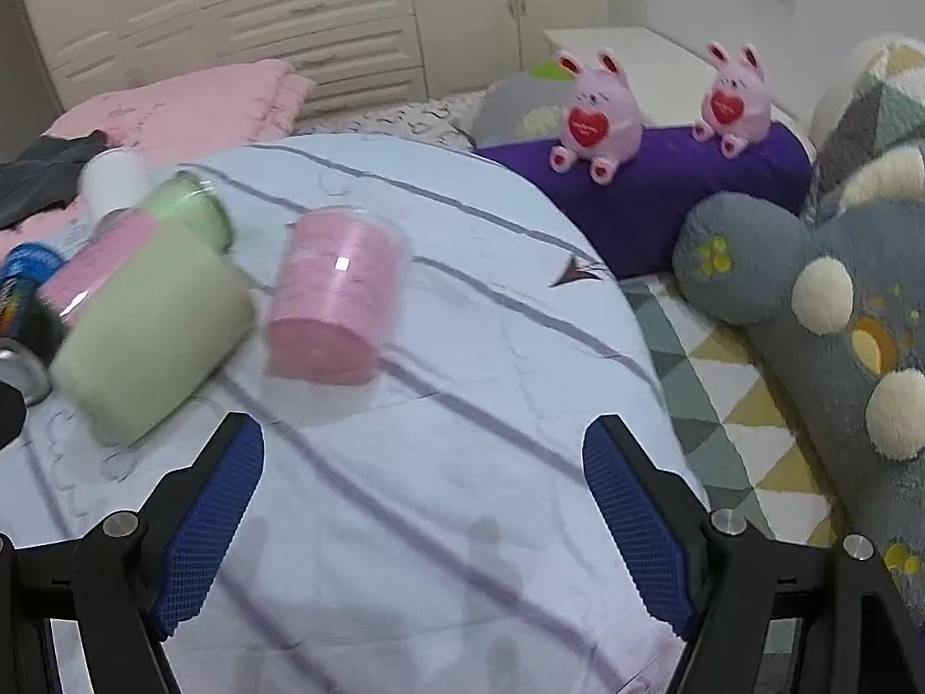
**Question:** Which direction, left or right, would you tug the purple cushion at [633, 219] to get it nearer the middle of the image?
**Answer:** Left.

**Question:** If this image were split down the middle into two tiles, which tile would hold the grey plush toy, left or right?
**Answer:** Right.

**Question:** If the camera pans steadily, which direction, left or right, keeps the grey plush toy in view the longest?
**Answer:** Right.

